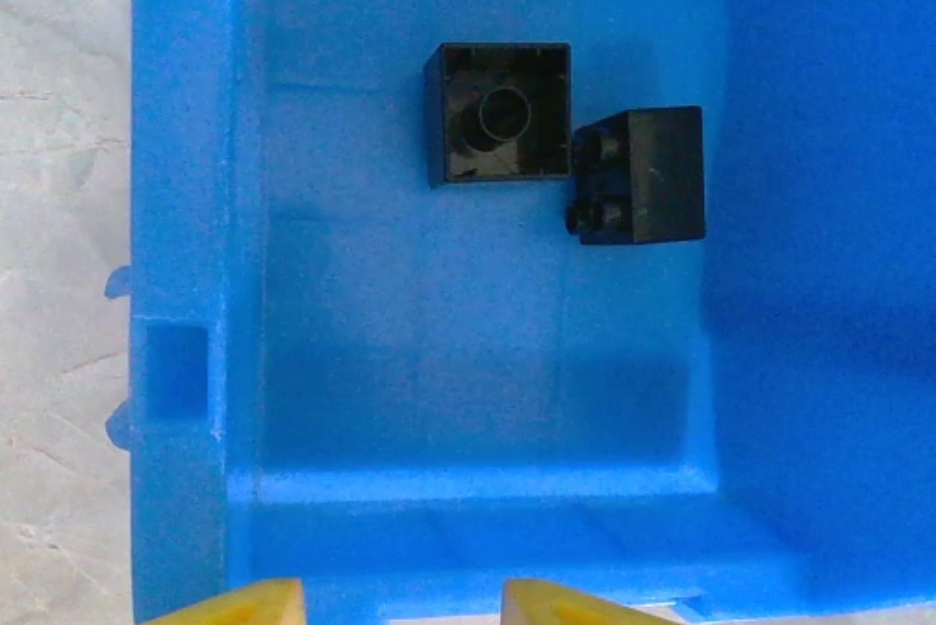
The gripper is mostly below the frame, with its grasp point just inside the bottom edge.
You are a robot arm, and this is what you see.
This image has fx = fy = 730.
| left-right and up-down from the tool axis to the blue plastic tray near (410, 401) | Right by 0.3 centimeters; down by 2.9 centimeters. |
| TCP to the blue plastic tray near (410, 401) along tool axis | 10.3 centimeters. |
